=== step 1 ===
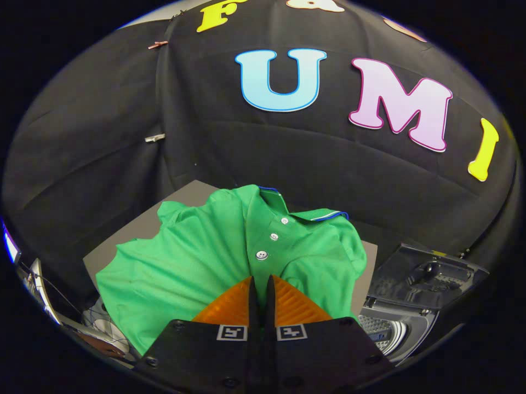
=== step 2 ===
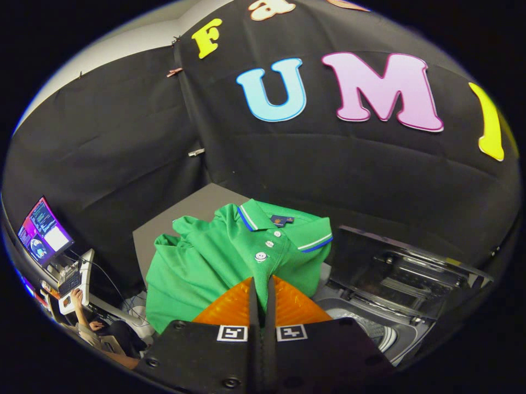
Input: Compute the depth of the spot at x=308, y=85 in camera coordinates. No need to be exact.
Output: 52 cm.
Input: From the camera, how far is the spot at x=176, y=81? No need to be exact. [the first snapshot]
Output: 65 cm.
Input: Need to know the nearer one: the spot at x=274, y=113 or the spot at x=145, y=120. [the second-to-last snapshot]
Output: The spot at x=274, y=113.
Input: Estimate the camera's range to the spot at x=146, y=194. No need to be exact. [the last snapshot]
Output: 105 cm.
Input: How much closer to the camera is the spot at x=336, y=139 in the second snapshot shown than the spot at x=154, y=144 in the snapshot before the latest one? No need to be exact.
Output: 25 cm.
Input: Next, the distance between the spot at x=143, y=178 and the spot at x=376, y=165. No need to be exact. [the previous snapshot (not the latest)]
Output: 119 cm.
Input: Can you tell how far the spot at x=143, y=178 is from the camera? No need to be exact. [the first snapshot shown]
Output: 92 cm.
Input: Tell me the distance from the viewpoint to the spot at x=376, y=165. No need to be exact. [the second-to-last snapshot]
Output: 54 cm.
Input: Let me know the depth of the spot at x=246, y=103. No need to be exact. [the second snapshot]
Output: 75 cm.
